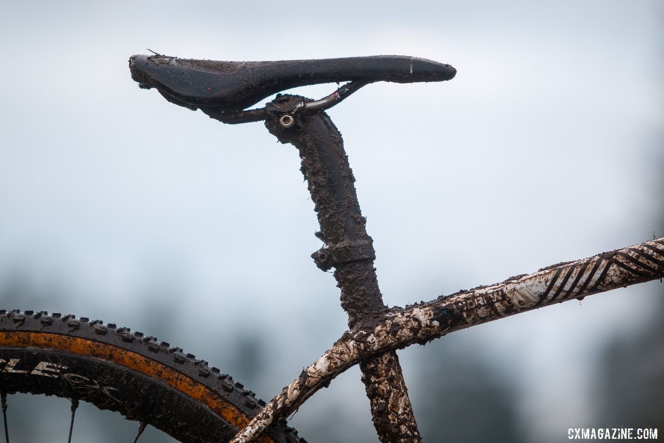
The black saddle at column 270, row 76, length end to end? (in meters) 0.268
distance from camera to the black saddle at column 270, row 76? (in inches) 29.4
